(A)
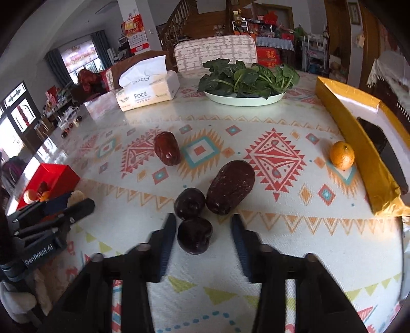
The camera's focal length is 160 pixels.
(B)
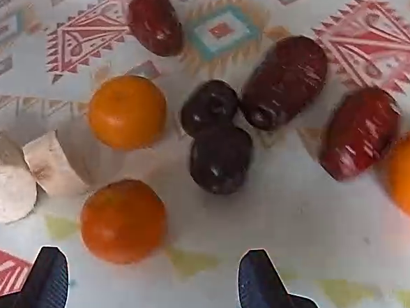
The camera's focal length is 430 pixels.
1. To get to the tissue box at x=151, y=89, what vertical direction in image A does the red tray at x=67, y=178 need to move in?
Up
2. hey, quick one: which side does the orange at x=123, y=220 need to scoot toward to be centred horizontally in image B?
Right
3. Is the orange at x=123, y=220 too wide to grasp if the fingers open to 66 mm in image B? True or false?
False
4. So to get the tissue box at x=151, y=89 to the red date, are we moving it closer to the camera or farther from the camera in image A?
Closer
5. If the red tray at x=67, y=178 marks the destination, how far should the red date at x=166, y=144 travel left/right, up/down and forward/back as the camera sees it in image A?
179 mm left, 39 mm down and 14 mm forward
